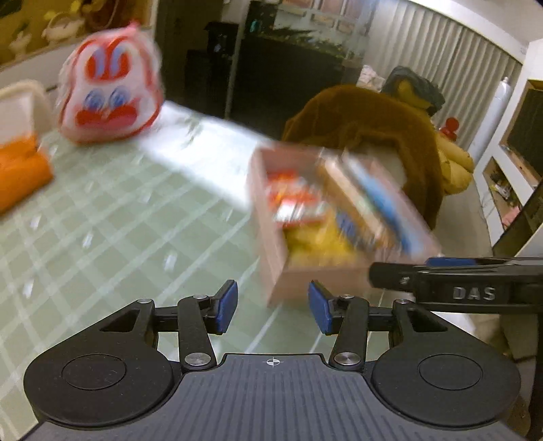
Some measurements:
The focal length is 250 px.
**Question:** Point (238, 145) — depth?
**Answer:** The camera is 438 mm from point (238, 145).

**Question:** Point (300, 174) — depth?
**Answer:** The camera is 351 mm from point (300, 174).

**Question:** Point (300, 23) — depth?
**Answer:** The camera is 1612 mm from point (300, 23).

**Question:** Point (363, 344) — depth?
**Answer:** The camera is 67 mm from point (363, 344).

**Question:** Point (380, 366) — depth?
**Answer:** The camera is 54 mm from point (380, 366).

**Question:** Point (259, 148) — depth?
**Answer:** The camera is 322 mm from point (259, 148).

